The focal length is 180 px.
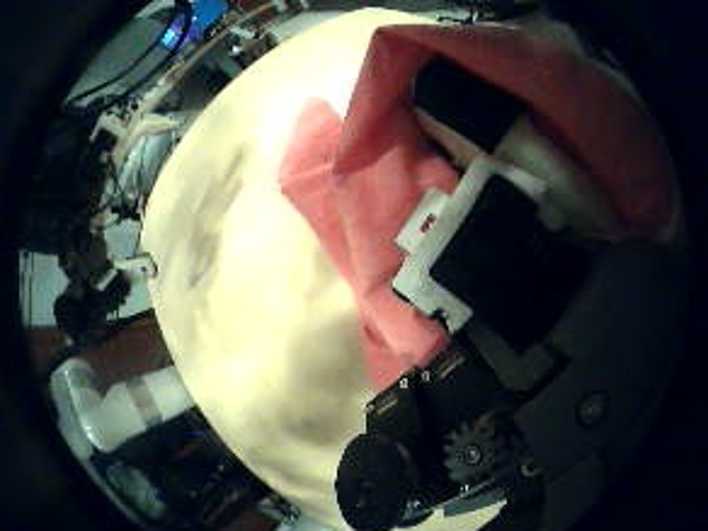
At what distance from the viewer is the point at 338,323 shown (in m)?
0.144

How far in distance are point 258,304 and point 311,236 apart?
0.284ft

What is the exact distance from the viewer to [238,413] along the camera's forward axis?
0.578ft

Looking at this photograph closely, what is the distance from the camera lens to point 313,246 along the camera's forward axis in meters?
0.150

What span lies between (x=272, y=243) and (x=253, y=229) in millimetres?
31

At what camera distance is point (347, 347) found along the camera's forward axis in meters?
0.142

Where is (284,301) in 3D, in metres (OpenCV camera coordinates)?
(-0.062, 0.033, 0.157)

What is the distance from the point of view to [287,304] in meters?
0.156

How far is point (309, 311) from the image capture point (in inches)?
5.94

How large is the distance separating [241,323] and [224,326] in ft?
0.106

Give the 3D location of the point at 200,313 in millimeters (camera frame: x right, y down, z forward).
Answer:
(-203, 64, 191)

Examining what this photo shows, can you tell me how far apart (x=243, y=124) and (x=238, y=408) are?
380 mm

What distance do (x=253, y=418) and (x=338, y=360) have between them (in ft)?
0.544

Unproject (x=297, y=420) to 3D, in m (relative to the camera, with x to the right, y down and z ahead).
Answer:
(-0.061, 0.168, 0.154)

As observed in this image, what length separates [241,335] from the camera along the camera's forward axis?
0.560 ft

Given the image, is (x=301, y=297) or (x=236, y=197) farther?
(x=236, y=197)

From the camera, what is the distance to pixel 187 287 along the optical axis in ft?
0.650

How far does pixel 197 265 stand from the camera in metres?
0.191

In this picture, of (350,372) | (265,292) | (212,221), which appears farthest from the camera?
(212,221)

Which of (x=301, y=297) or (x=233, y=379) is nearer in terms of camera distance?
(x=301, y=297)

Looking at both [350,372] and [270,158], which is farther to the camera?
[270,158]

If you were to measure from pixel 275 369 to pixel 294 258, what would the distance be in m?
0.115

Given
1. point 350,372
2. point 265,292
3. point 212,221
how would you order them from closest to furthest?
point 350,372 < point 265,292 < point 212,221
